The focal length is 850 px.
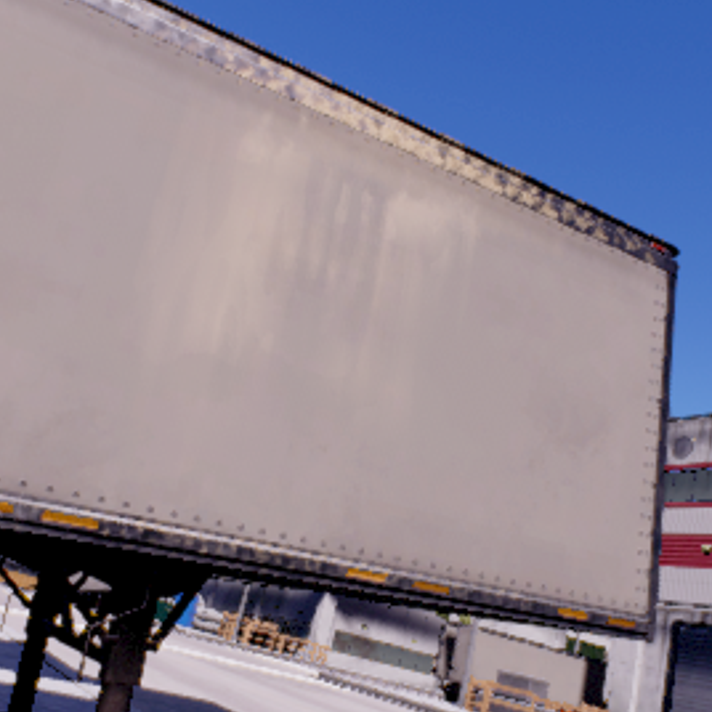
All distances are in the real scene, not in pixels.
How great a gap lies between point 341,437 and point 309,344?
546 mm

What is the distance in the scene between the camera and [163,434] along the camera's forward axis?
4216 mm

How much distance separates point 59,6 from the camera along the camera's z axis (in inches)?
171

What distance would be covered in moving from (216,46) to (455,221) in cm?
177

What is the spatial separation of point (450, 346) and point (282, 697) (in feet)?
51.7

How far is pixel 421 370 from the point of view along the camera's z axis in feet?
16.6

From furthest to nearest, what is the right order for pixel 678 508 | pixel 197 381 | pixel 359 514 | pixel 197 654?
pixel 678 508 > pixel 197 654 > pixel 359 514 > pixel 197 381

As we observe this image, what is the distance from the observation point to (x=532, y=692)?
3135cm

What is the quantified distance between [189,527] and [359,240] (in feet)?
6.33

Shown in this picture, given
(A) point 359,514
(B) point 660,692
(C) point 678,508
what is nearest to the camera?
(A) point 359,514

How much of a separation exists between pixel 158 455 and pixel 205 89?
202cm

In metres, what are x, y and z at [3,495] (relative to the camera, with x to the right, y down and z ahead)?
(-1.58, 0.63, 3.80)

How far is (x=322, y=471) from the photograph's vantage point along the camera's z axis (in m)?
4.62

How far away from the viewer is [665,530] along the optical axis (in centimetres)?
3868

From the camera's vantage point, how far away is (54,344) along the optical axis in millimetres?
4033

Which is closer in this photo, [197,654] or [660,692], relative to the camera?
[660,692]

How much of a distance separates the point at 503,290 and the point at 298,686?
2209cm

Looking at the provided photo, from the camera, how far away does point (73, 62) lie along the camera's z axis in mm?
4332

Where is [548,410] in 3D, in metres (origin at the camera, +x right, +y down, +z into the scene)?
(1.25, 0.36, 5.51)

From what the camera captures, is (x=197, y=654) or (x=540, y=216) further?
(x=197, y=654)

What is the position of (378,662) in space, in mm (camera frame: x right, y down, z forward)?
(1664, 22541, 61785)

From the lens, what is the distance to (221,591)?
3058 inches

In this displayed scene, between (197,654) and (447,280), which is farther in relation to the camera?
(197,654)
